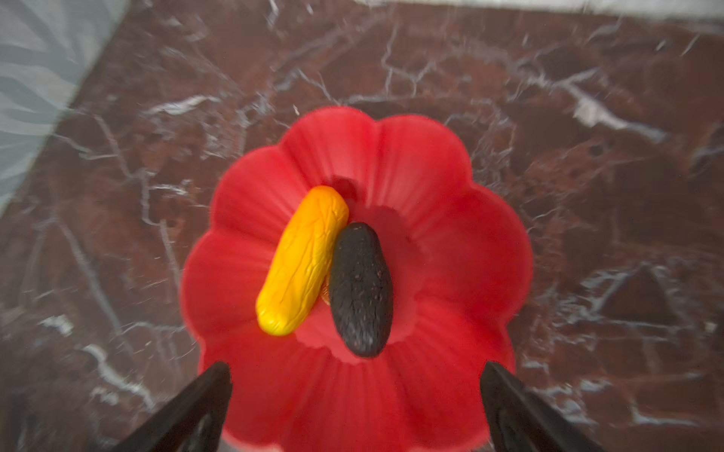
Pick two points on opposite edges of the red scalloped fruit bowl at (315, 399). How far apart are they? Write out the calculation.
Actual size ≈ 25.4 cm
Edges: (183, 279), (529, 279)
Apparent size = 529 − 183 = 346 px
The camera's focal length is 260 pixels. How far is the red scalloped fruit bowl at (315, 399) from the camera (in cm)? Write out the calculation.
Depth = focal length × actual size / apparent size = 260 × 25.4 / 346 = 19.1 cm
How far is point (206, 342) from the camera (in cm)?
19.8
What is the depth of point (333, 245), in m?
0.213
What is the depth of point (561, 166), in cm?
21.4
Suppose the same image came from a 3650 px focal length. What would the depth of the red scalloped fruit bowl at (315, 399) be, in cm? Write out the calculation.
Depth = focal length × actual size / apparent size = 3650 × 25.4 / 346 = 267.9 cm
